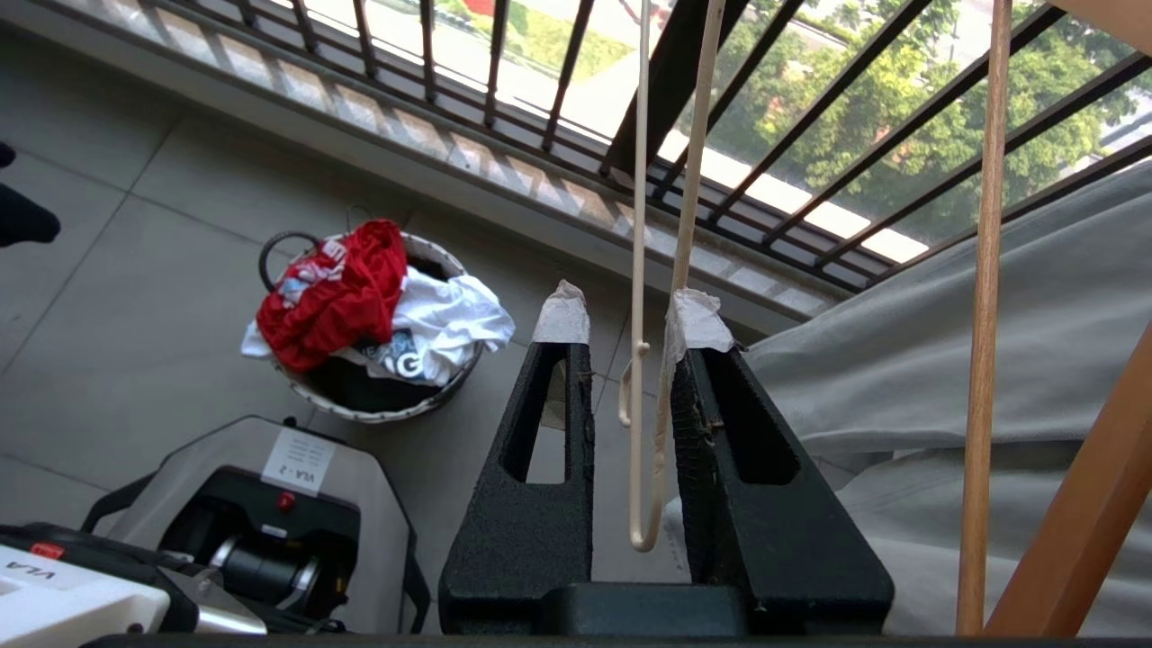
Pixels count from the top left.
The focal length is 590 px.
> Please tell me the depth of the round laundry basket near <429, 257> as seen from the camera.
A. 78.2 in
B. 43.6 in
B
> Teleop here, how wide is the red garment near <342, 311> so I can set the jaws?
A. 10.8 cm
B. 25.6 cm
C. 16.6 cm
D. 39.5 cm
C
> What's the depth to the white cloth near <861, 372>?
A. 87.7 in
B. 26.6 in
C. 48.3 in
B
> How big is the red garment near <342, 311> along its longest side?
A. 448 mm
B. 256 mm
B
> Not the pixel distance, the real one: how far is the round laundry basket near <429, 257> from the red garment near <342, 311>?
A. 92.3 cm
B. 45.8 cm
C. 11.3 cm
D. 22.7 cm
D
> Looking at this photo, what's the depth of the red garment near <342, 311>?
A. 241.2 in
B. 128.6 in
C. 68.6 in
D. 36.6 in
D
